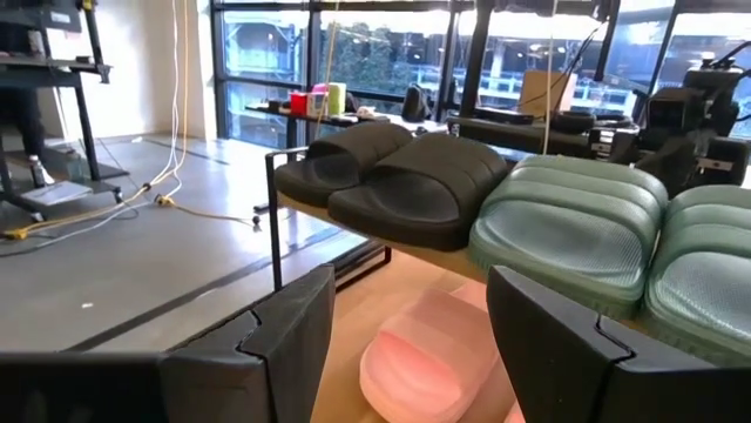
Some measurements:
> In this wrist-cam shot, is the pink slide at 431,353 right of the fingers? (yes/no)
yes
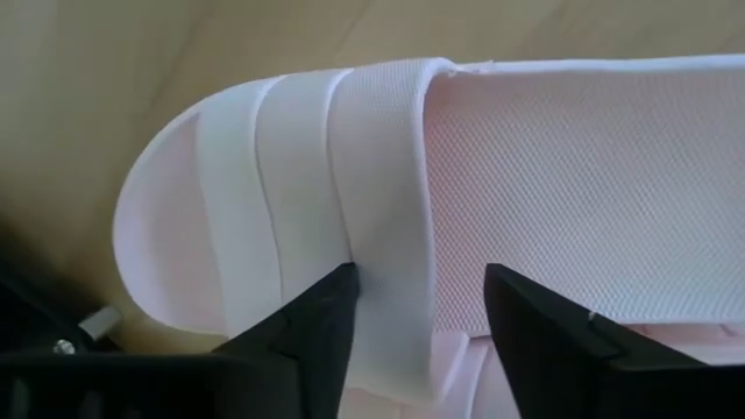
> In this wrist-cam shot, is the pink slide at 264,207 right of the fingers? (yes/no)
no
